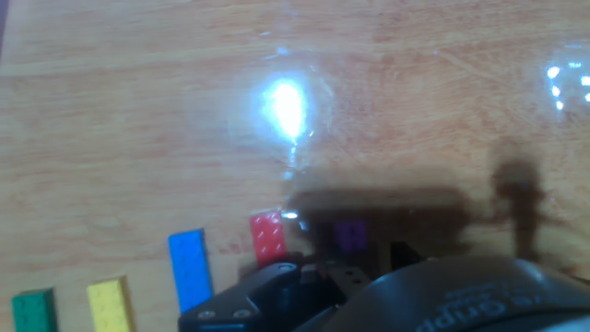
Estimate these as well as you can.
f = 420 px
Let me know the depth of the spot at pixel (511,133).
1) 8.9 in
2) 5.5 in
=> 1
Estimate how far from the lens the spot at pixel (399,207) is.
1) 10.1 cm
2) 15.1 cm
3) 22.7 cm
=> 3
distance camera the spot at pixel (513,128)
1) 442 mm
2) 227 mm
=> 2
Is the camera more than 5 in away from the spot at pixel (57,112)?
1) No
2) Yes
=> 2
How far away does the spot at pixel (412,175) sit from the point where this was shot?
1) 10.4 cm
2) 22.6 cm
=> 2
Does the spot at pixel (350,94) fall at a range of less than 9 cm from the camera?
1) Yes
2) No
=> 2
